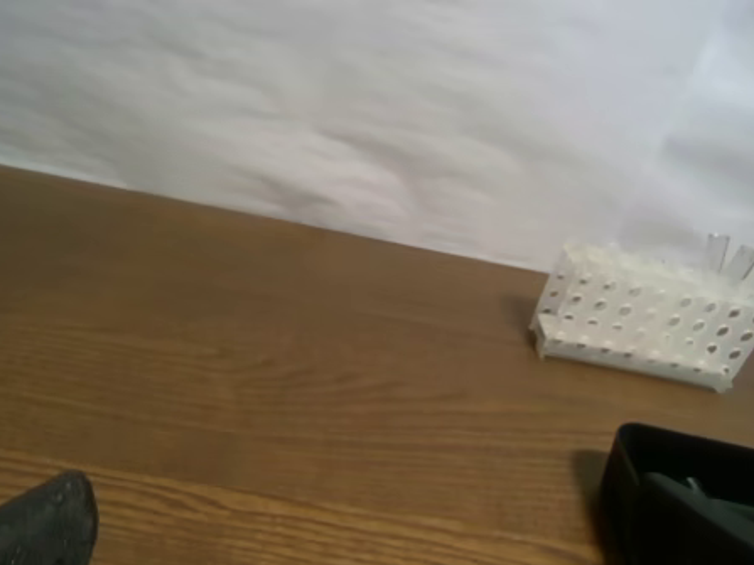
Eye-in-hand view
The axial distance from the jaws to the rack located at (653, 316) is 35.3 cm.
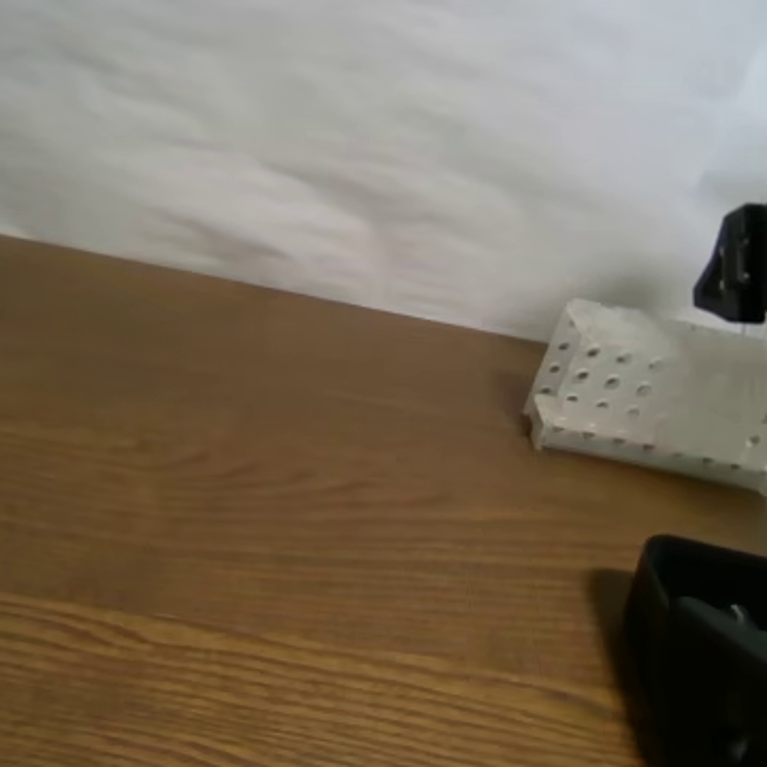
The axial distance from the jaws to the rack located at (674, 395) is 35.2 cm.
